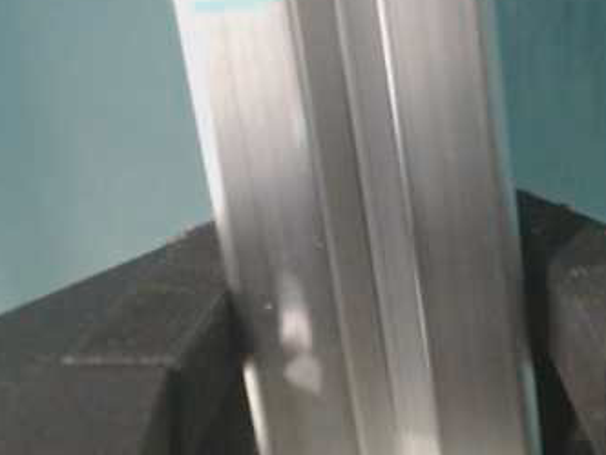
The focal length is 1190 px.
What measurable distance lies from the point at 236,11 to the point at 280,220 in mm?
20

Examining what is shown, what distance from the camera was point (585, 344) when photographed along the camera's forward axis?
104mm

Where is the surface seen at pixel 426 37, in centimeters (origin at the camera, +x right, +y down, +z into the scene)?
(1.1, -1.7, 10.4)

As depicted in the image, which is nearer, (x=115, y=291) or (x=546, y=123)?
(x=115, y=291)

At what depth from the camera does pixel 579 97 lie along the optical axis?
0.245 m

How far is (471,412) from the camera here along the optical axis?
115mm

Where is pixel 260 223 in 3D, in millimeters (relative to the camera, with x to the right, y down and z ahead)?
(-4, 0, 110)

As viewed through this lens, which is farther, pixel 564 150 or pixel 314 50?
pixel 564 150

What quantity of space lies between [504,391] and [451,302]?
11 millimetres

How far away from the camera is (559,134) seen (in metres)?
0.248

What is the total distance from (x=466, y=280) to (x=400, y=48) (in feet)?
0.075

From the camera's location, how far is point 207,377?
0.363ft

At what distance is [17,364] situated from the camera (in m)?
0.094

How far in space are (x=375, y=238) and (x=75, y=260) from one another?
167 millimetres

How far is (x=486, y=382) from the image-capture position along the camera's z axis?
11.4 centimetres

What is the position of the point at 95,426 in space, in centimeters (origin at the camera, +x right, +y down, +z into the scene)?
(-1.4, 1.4, 8.5)

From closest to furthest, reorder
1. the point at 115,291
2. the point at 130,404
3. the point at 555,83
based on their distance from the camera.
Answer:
the point at 130,404, the point at 115,291, the point at 555,83

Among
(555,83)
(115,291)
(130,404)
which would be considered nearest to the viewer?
(130,404)

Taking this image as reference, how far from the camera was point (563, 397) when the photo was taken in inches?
4.93

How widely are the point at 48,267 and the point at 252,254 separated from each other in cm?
16.6

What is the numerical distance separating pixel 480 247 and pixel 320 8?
0.027 m

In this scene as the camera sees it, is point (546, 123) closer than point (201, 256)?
No

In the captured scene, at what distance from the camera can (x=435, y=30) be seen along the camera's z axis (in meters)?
0.104
